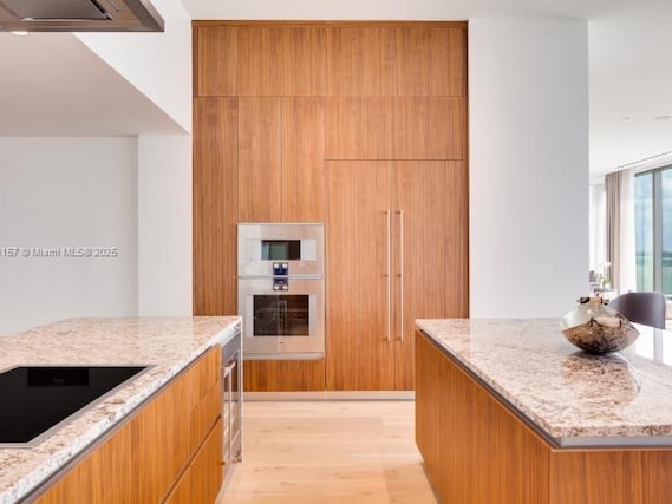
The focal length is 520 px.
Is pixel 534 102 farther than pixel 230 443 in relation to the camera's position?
Yes

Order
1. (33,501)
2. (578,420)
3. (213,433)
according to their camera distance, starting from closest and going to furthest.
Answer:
(33,501) < (578,420) < (213,433)

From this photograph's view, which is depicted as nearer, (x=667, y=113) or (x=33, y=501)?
(x=33, y=501)

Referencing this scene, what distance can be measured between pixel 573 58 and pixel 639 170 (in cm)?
719

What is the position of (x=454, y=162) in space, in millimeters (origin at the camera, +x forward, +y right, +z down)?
(4174, 951, -723)

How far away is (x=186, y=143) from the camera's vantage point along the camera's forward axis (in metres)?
4.14

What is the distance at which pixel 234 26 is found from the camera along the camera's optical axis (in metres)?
4.17

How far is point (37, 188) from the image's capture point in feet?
14.9

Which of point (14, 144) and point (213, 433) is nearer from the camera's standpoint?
point (213, 433)

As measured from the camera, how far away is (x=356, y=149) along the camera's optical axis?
4163 mm

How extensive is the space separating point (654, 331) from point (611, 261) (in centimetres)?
931

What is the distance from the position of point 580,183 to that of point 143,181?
3.46 m

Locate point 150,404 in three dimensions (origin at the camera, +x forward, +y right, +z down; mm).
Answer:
(1471, -523, 430)

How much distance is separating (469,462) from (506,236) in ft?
8.63

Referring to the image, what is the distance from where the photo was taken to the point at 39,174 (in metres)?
4.54

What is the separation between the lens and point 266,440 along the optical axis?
131 inches

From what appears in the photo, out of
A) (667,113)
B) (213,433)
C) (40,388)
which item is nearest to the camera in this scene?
(40,388)

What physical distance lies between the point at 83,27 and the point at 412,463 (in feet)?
8.66

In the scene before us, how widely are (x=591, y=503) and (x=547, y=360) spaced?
654 mm

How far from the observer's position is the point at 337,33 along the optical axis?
4.18 meters

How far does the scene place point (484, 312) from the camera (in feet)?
13.4

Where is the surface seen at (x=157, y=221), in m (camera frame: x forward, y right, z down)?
(4.13, -1.41, -0.24)

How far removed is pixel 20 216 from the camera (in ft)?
14.9
